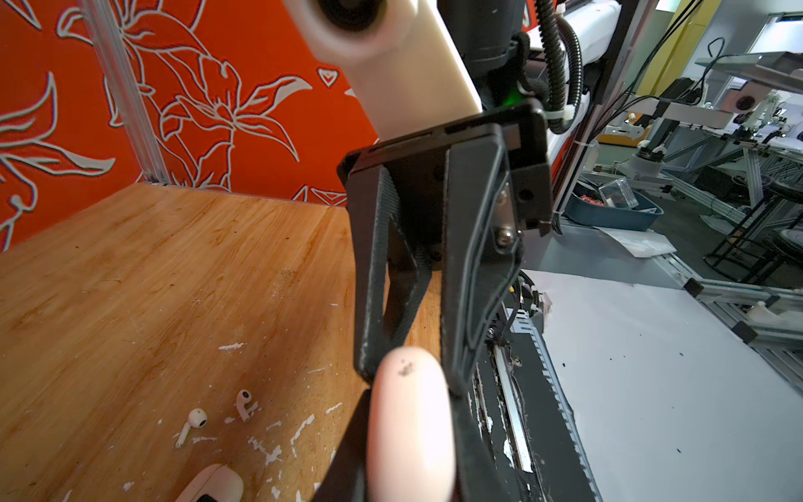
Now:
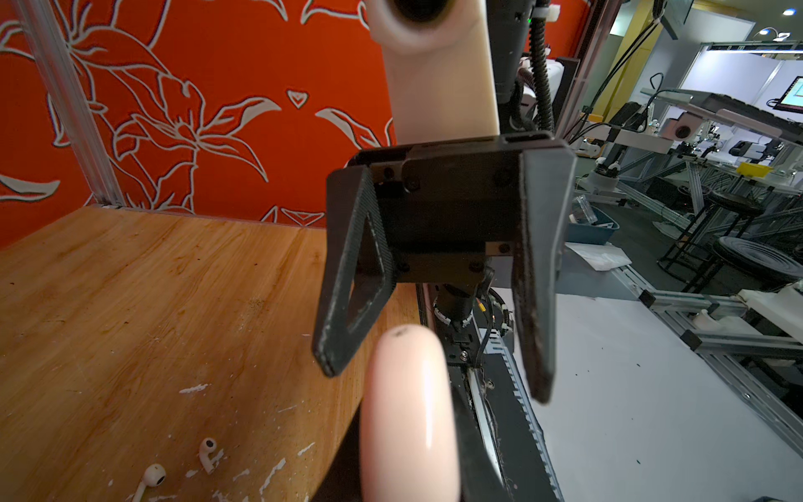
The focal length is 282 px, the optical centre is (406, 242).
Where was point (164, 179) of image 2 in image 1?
[205, 159]
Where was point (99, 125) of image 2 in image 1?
[148, 107]
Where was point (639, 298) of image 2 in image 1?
[684, 286]
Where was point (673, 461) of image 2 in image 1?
[719, 453]
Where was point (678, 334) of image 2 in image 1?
[729, 326]
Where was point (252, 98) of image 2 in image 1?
[285, 77]
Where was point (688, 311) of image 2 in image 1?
[742, 303]
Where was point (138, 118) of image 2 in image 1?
[181, 99]
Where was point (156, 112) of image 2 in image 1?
[197, 93]
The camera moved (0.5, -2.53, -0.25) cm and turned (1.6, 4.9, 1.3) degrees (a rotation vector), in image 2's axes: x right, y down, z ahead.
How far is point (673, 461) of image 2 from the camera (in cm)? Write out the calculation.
In image 1: (719, 453)
Lens distortion: small, but non-square pixels can throw off triangulation
Depth by eye ≈ 35.5 cm
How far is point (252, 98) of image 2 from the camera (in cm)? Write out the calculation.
In image 1: (285, 77)
Lens distortion: small, but non-square pixels can throw off triangulation
Depth by eye ≈ 60.6 cm
